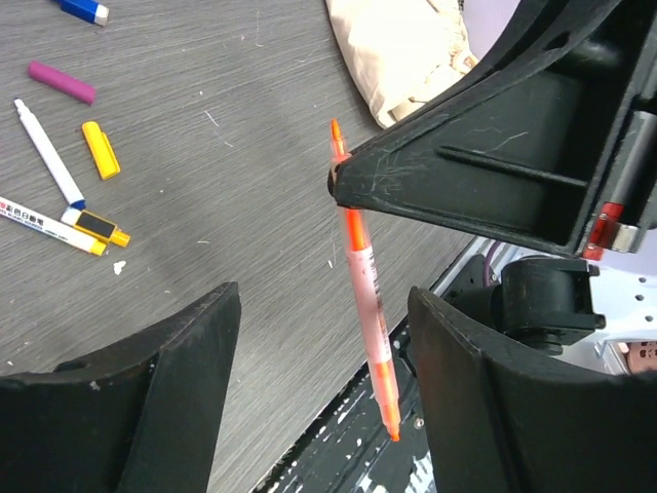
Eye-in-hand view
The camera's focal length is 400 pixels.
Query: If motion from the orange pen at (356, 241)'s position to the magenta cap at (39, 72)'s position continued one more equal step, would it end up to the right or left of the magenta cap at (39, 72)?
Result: left
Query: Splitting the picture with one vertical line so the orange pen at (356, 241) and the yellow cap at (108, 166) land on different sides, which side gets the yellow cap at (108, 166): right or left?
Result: left
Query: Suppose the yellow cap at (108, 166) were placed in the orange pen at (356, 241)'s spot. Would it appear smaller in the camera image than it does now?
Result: no
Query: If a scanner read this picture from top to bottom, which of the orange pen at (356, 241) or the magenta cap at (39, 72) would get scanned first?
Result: the magenta cap
